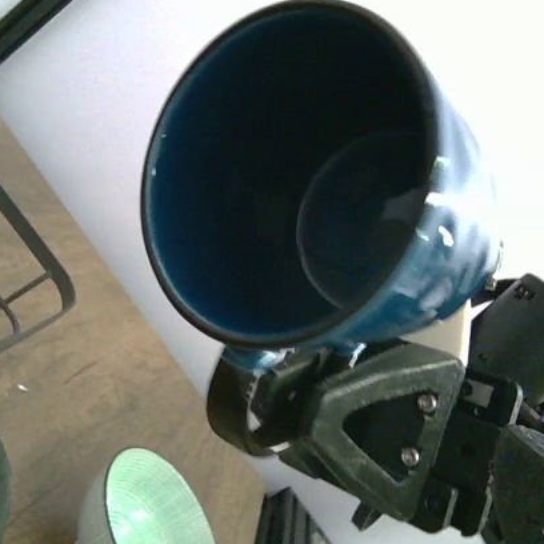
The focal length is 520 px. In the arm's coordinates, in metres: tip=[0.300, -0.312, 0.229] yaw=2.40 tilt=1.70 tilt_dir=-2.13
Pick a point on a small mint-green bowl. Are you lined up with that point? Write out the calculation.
Small mint-green bowl: at (144, 531)
Going straight down, the gripper lands: left of the image
Offset right in the image ≈ 0.120 m
Offset up in the image ≈ 0.240 m
Image right, in the arm's axes = (cos(yaw), sin(yaw)) = (cos(2.40), sin(2.40)) = (-0.737, 0.675)
Image up, in the arm's axes = (-sin(yaw), cos(yaw)) = (-0.675, -0.737)
Move = offset right · image right + offset up · image up = 0.120 · (-0.737, 0.675) + 0.240 · (-0.675, -0.737) = (-0.250, -0.096) m
New position = tip + move = (0.300, -0.312) + (-0.250, -0.096) = (0.050, -0.408) m
Length of the move = √((-0.250)² + (-0.096)²) = 0.268 m
Lined up (within 0.02 m)? 0.268 ≥ 0.02, so no
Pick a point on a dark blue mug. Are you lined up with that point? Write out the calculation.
Dark blue mug: at (316, 191)
Going straight down, the gripper lands: left of the image
Offset right in the image ≈ -0.019 m (as if seen from straight overhead; perspective puts the point's pixel right of the landing spot)
Offset up in the image ≈ 0.108 m
Image right, in the arm's axes = (cos(yaw), sin(yaw)) = (cos(2.40), sin(2.40)) = (-0.737, 0.675)
Image up, in the arm's axes = (-sin(yaw), cos(yaw)) = (-0.675, -0.737)
Move = offset right · image right + offset up · image up = -0.019 · (-0.737, 0.675) + 0.108 · (-0.675, -0.737) = (-0.059, -0.092) m
New position = tip + move = (0.300, -0.312) + (-0.059, -0.092) = (0.241, -0.404) m
Length of the move = √((-0.059)² + (-0.092)²) = 0.109 m
Lined up (within 0.02 m)? 0.109 ≥ 0.02, so no
